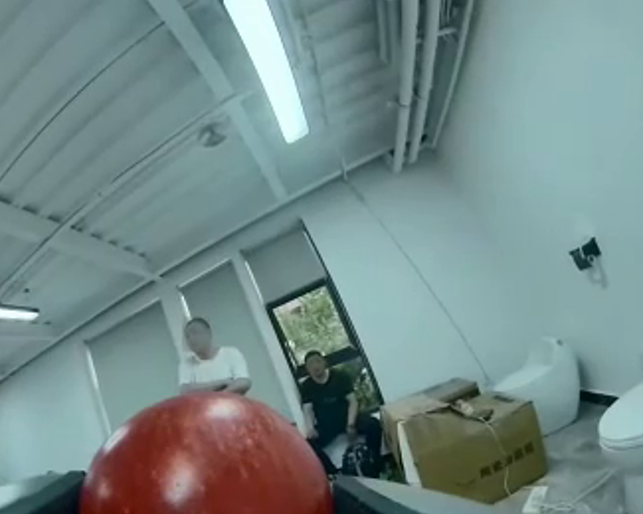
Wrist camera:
Check: the spot at pixel [82, 418] nearer than 4.8 metres to camera? True or false? True.
How far does the spot at pixel [224, 275] lie from the point of view of this shot, in m? Tell me briefly. It's about 3.38 metres away.
Tell me by how much the spot at pixel [125, 325] is farther from the camera than the spot at pixel [111, 212]. Use m. Tell me briefly. Approximately 1.07 metres.
Tell me the distance from the viewpoint to the spot at pixel [52, 240]. Use m. Tell me briefly. 1.71 metres from the camera.
Along the viewing direction, how far away is the spot at pixel [349, 289], in m? Tell me briefly. Roughly 3.10 metres from the viewpoint.
Please determine how far apart the spot at pixel [125, 325] and the spot at pixel [224, 275] are. Use m. Tell me briefly. About 1.56 metres apart.
How much distance separates the camera from the spot at pixel [272, 382], in m? Tell me briefly. The camera is 2.95 metres from the spot at pixel [272, 382].
